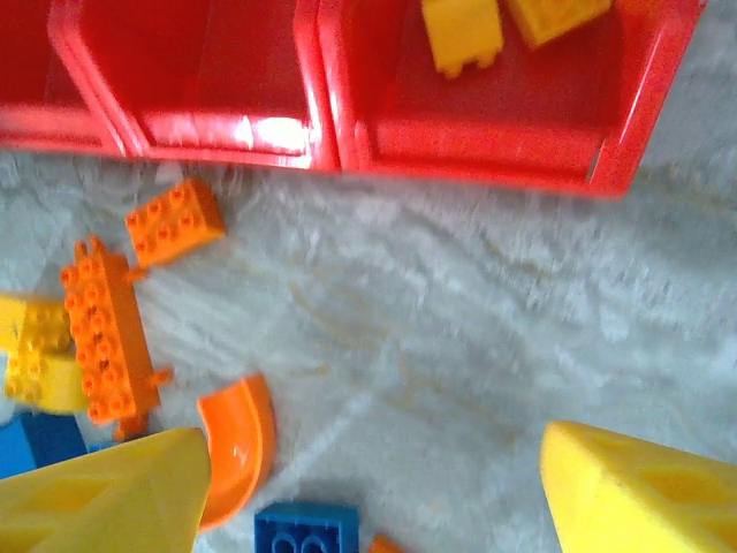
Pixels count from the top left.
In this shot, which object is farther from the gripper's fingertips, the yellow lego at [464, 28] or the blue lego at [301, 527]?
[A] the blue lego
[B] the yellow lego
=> [B] the yellow lego
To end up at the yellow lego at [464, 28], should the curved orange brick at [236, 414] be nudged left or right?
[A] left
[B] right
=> [B] right
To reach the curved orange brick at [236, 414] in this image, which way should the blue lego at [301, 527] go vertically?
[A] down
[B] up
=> [B] up
